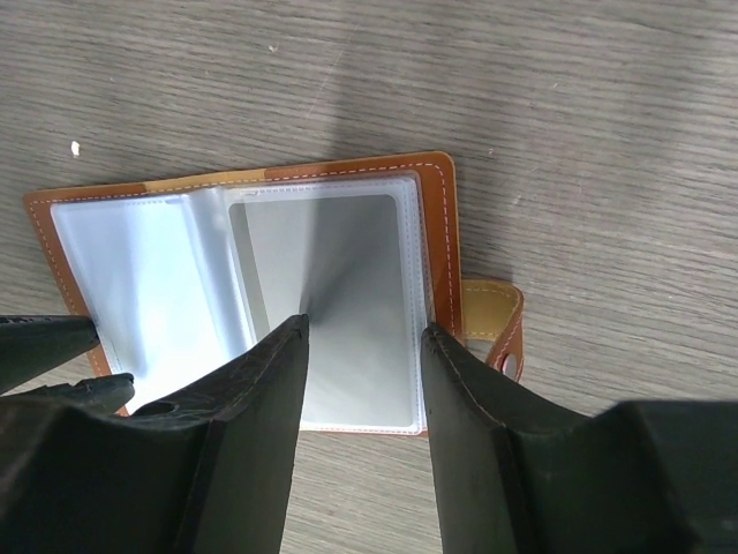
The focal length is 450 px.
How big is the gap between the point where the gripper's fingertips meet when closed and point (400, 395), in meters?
0.029

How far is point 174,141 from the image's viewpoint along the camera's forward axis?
0.148 m

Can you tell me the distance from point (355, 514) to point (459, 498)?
133 mm

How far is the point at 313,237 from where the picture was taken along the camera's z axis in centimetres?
14.2

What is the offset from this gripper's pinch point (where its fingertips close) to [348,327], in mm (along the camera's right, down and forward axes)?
(-5, -1, 3)

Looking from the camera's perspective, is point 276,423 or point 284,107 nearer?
point 276,423

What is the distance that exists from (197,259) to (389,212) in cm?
6.7

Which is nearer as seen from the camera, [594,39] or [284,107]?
[594,39]

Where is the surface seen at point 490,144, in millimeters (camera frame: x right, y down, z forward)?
(34, -38, 128)

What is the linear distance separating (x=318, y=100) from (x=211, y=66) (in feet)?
0.115

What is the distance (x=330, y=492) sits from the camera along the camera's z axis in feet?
0.647

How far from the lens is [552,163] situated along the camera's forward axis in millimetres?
127

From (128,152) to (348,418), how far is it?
12.2cm

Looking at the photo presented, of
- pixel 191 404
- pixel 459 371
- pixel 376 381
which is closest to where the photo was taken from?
pixel 191 404

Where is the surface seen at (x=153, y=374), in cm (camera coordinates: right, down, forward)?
(-8.5, 3.8, 17.6)

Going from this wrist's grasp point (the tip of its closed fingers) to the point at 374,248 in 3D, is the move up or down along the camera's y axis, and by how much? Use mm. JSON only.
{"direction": "up", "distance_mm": 27}

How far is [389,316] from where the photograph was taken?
5.81 inches

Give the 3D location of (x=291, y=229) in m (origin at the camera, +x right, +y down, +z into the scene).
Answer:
(-0.025, -0.015, 0.143)

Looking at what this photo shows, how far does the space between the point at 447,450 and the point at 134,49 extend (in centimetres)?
14.7

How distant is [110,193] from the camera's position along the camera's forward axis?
157 mm

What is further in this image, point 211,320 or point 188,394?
point 211,320

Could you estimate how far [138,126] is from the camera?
14.8 centimetres

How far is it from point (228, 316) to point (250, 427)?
0.279 feet

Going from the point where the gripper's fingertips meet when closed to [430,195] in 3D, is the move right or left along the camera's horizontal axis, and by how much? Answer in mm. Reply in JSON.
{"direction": "right", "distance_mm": 21}

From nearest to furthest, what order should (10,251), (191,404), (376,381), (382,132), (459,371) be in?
(191,404)
(459,371)
(382,132)
(376,381)
(10,251)

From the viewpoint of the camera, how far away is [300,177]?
0.140 metres

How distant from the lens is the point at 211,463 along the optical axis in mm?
61
